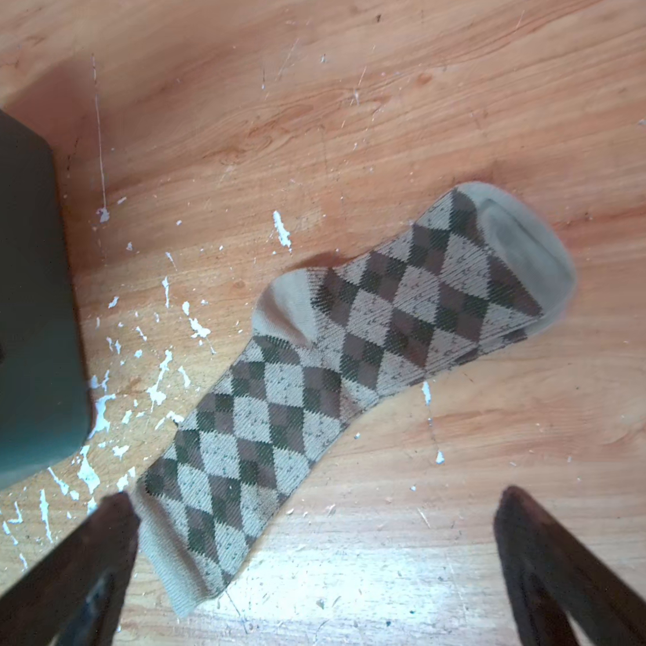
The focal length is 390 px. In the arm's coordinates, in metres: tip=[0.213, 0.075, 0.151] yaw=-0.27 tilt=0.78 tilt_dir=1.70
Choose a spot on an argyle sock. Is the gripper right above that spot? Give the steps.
Argyle sock: at (364, 325)
Where the gripper would land: (404, 438)
Offset right in the image ≈ -0.018 m
Offset up in the image ≈ 0.059 m
Image right, in the arm's axes = (cos(yaw), sin(yaw)) = (cos(-0.27), sin(-0.27)) = (0.964, -0.267)
Image up, in the arm's axes = (-sin(yaw), cos(yaw)) = (0.267, 0.964)
Move = offset right × image right + offset up × image up = -0.018 × (0.964, -0.267) + 0.059 × (0.267, 0.964) = (-0.002, 0.062) m
New position = tip + move = (0.213, 0.075) + (-0.002, 0.062) = (0.211, 0.137) m
Length of the move = √((-0.002)² + 0.062²) = 0.062 m
Lined up (within 0.02 m)? 0.062 ≥ 0.02, so no
